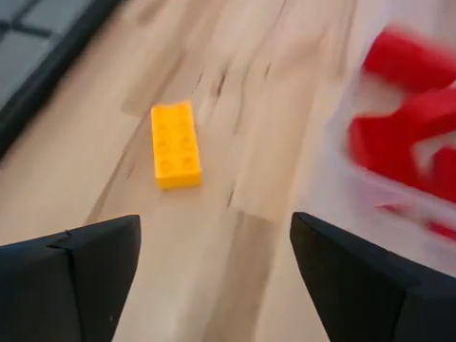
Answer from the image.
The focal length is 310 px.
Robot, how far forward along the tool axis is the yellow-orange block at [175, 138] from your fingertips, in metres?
0.125 m

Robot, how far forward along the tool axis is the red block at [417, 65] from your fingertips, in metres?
0.154 m

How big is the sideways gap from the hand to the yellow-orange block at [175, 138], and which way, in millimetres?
20 mm left

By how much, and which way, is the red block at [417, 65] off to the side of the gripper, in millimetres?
167 mm right

